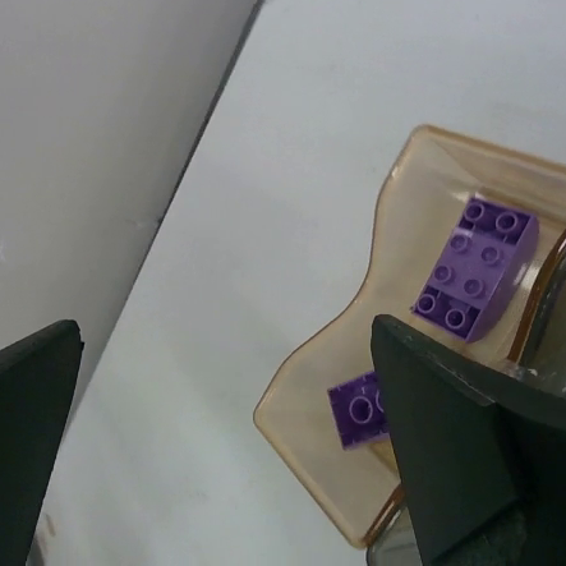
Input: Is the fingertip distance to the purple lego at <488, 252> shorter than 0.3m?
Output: Yep
